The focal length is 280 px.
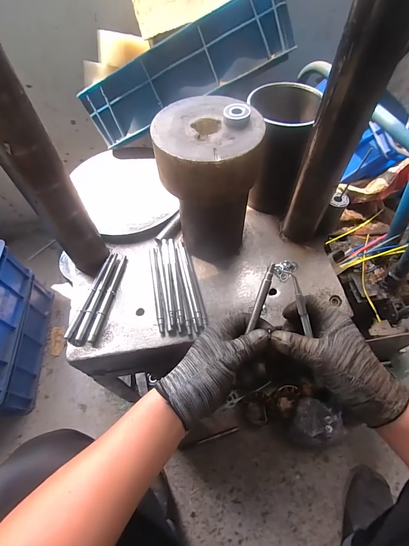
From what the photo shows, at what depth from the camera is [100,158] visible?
2.113 ft

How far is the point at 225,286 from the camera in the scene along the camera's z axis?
487 mm

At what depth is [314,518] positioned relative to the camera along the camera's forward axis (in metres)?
0.652

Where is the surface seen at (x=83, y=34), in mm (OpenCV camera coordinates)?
(-294, -580, 685)

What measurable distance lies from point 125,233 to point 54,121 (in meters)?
0.604

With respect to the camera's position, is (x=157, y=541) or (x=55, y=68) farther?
(x=55, y=68)

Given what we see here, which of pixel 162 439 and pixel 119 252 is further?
pixel 119 252

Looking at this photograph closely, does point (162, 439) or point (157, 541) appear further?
point (157, 541)

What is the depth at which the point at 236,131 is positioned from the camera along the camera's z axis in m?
0.355

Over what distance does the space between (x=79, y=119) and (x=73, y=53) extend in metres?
0.178

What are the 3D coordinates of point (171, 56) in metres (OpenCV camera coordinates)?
(-0.063, -0.413, 0.536)

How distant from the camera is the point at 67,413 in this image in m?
0.780

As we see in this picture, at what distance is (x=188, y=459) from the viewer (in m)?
0.724

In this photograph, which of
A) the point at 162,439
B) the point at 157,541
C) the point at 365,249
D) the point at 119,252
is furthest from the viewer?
the point at 365,249

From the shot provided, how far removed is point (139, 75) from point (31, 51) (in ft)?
1.201

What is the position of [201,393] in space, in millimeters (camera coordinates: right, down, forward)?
(-3, 133, 311)

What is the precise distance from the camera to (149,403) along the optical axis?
1.019 ft

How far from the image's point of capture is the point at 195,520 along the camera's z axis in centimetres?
65.9

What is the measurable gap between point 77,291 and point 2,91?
30.0cm

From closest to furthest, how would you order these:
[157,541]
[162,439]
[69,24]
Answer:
1. [162,439]
2. [157,541]
3. [69,24]

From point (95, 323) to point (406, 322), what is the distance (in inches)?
26.67

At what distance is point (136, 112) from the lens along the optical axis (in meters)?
0.591

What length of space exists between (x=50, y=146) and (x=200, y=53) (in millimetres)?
372
